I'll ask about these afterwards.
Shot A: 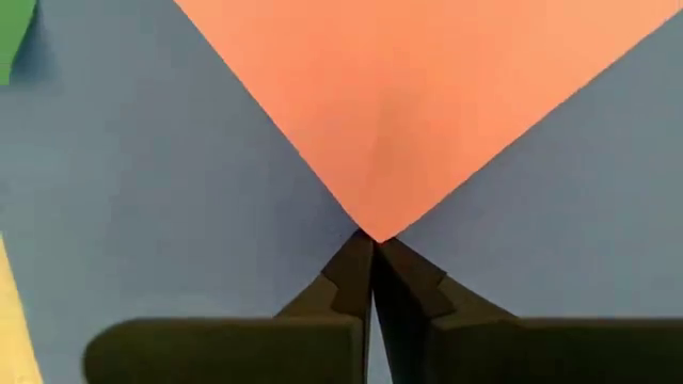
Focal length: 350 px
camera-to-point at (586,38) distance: 10 centimeters
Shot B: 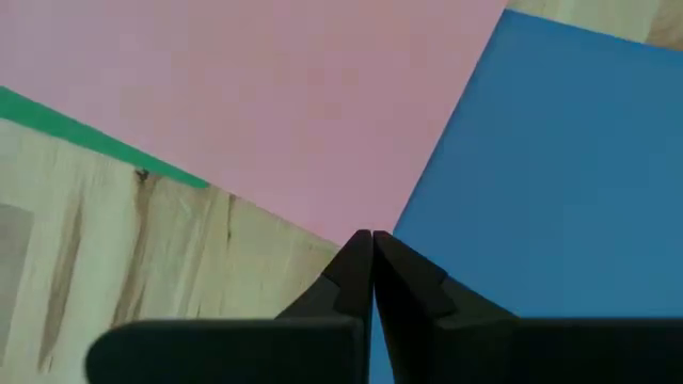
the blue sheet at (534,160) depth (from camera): 17 centimeters
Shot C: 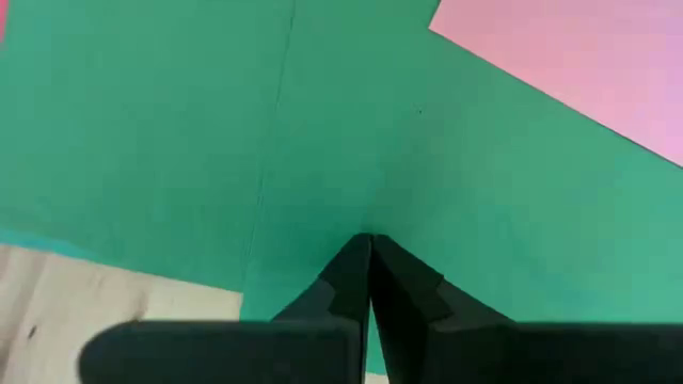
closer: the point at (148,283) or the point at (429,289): the point at (429,289)
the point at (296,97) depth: 10 centimeters
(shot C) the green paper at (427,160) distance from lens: 11 centimeters
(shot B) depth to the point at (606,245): 17 centimeters
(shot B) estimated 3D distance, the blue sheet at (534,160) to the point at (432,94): 6 centimeters
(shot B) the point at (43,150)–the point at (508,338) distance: 22 centimeters
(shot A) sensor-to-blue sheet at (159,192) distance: 10 centimeters
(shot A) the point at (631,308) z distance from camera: 11 centimeters
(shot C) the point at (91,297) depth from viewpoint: 10 centimeters
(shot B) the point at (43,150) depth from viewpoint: 17 centimeters
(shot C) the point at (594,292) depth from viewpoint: 12 centimeters
